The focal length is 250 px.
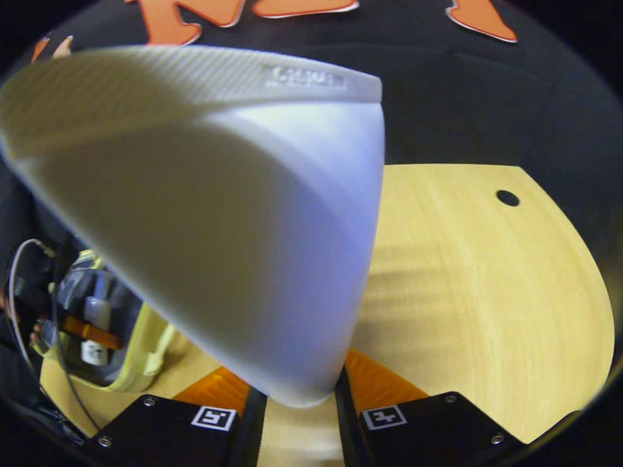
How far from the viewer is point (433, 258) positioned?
32.1 cm

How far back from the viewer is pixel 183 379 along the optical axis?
245 millimetres

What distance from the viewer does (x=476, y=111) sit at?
0.331 metres

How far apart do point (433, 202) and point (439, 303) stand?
218 millimetres

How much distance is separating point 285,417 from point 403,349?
163 millimetres

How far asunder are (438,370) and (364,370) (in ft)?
0.610

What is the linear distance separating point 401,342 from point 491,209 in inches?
13.15

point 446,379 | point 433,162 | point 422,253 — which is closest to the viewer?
point 446,379

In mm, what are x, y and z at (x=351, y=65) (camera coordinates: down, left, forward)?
(-309, -71, 300)

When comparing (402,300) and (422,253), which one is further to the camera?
(422,253)

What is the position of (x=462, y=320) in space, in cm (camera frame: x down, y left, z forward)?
(12.1, -19.4, 24.5)

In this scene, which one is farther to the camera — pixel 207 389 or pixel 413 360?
pixel 413 360

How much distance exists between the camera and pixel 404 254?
335mm

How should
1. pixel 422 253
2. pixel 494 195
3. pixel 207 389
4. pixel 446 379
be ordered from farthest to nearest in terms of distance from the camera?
pixel 494 195 > pixel 422 253 > pixel 446 379 > pixel 207 389

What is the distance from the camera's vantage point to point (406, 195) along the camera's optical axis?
42.5 cm

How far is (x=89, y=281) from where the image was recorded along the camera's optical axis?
0.304 meters

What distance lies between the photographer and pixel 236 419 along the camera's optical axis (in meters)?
0.057

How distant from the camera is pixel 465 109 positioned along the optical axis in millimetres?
336

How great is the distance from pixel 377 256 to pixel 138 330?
0.354 m

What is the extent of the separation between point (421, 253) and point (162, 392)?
1.480 feet

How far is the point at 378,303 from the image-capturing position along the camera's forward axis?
11.34 inches

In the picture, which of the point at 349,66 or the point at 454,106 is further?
the point at 454,106

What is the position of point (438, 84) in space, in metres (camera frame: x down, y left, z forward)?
(-0.297, -0.228, 0.303)
